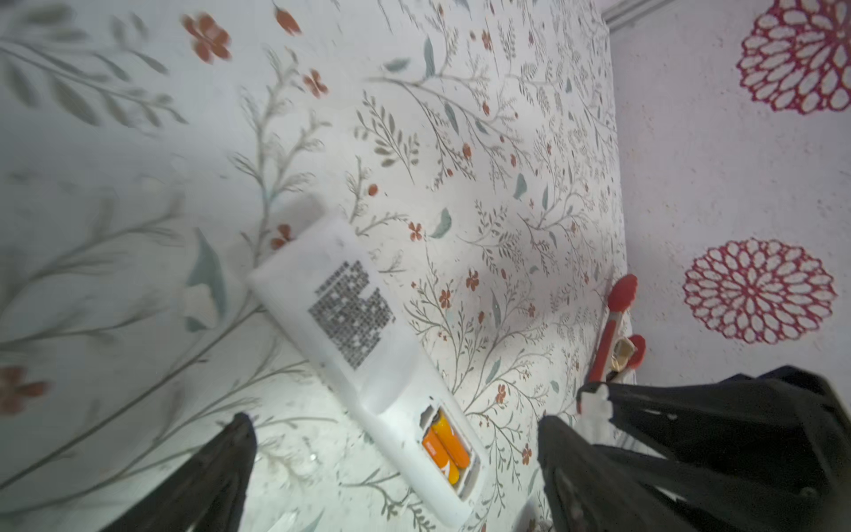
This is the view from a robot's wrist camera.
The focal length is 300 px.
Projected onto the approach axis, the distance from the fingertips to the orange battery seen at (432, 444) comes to 4.2 centimetres.
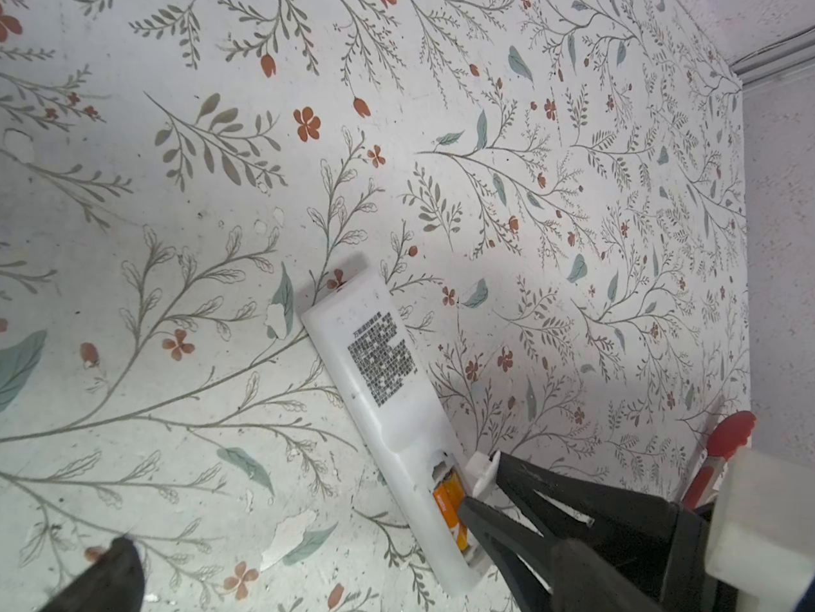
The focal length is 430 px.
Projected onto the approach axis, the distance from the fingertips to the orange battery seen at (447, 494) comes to 11.3 centimetres.
